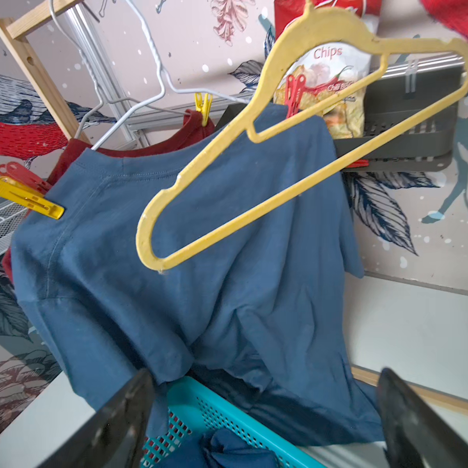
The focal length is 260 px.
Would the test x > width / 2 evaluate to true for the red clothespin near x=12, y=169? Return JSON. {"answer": "no"}
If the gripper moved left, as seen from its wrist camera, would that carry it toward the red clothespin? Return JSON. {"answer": "yes"}
